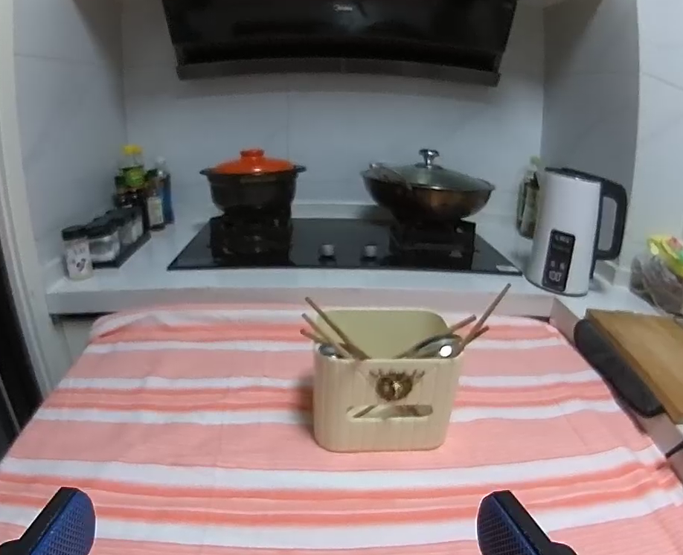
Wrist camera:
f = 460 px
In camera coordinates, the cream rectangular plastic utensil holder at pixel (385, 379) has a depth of 47 centimetres.
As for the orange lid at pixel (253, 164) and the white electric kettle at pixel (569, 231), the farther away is the orange lid.
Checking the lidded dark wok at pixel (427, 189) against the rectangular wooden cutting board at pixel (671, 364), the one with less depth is the rectangular wooden cutting board.
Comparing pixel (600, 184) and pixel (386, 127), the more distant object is pixel (386, 127).
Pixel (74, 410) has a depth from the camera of 54 centimetres.
